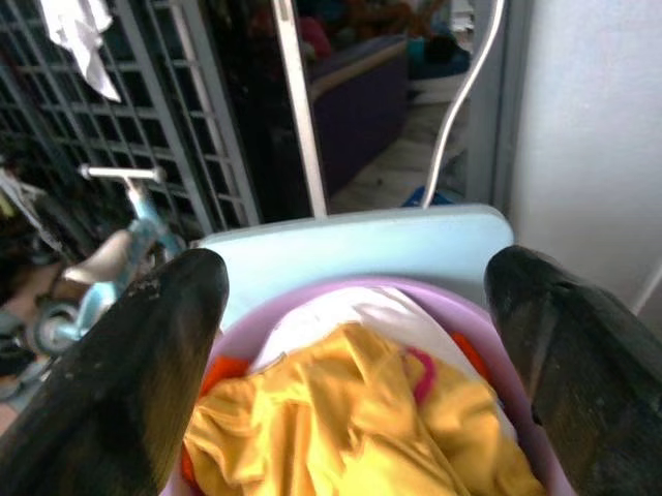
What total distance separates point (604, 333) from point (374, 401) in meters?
0.237

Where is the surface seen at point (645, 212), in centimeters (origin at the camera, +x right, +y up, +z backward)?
(59.3, 5.9, -79.0)

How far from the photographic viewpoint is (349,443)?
0.892 feet

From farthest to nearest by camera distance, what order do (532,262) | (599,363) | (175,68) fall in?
(175,68) → (532,262) → (599,363)

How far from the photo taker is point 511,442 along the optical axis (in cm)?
31.0

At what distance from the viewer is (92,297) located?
1.249m

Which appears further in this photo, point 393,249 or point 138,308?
point 393,249

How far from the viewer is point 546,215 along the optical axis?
0.889 metres

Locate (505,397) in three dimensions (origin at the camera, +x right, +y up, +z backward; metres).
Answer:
(0.167, -0.148, -0.403)

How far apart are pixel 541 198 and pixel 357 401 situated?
745 mm

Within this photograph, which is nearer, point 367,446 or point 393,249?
point 367,446

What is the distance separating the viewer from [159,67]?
3.822 feet

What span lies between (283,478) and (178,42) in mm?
1159

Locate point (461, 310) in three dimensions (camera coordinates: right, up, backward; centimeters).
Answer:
(13.7, -7.0, -44.3)

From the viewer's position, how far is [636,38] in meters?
0.657

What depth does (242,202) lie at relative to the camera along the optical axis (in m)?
1.305

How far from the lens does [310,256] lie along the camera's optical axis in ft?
1.651

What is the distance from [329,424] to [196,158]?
3.903 ft

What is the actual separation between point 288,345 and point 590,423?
1.309 feet

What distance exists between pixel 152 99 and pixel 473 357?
120.4 centimetres

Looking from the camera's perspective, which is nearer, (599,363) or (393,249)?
(599,363)

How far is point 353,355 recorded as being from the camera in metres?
0.338

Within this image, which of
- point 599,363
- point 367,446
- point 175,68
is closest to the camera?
point 599,363
